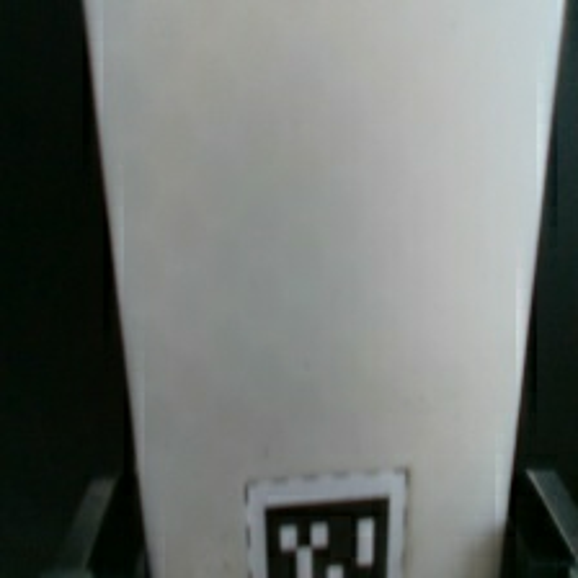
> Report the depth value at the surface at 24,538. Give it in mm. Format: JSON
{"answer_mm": 231}
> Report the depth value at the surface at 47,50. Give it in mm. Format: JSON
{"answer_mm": 193}
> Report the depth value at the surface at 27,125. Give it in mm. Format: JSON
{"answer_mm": 196}
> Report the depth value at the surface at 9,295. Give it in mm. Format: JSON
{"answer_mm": 207}
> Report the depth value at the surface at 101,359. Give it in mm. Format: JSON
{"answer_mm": 223}
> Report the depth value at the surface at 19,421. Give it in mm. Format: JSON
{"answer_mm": 219}
